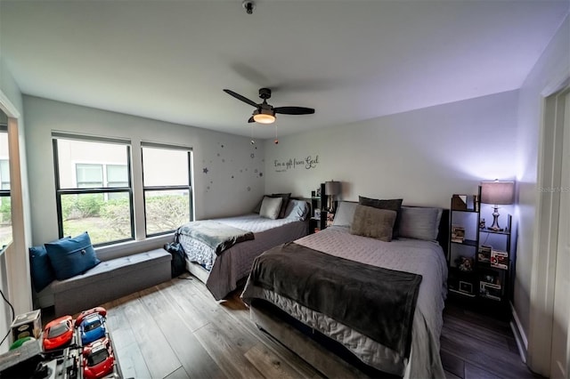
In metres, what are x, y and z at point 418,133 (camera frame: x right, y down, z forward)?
(1.85, -0.77, 2.85)

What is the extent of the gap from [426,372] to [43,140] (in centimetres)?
407

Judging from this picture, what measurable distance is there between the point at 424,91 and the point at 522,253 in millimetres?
1810

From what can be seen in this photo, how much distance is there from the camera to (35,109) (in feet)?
7.59

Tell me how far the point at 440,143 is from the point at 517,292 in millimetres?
1759

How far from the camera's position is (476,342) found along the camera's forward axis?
1.76 m

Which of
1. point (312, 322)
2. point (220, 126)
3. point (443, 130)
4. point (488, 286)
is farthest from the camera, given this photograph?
point (220, 126)

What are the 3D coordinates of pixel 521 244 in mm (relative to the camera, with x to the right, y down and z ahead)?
(2199, 509, 1913)

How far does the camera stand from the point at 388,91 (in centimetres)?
222

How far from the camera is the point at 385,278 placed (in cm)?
151

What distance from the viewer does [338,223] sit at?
3162 millimetres

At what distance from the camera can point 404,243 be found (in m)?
2.33

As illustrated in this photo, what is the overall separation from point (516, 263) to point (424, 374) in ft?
6.08

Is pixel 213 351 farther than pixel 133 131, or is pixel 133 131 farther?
pixel 133 131

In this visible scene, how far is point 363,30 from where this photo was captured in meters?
1.31

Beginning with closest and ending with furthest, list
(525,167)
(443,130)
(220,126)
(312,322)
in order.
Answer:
1. (312,322)
2. (525,167)
3. (443,130)
4. (220,126)

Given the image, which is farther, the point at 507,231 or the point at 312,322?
the point at 507,231

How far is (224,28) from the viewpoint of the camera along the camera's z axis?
1.30 m

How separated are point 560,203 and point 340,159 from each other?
8.13ft

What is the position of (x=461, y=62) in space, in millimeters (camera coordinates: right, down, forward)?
(1449, -1040, 1687)

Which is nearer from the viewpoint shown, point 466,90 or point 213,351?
point 213,351

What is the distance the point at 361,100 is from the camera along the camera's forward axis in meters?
2.49

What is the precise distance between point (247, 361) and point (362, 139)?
3196 mm
